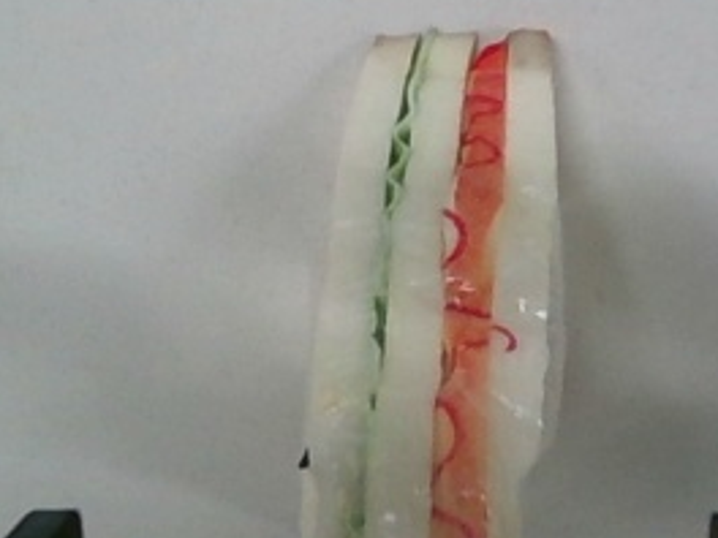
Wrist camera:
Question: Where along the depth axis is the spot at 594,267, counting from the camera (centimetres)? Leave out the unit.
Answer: 28.0

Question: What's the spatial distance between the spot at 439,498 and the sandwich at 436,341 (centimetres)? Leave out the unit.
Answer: 3.3

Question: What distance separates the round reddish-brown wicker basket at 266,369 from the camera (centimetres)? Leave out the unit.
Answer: round reddish-brown wicker basket not found

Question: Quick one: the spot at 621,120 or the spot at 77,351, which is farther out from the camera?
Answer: spot at 77,351

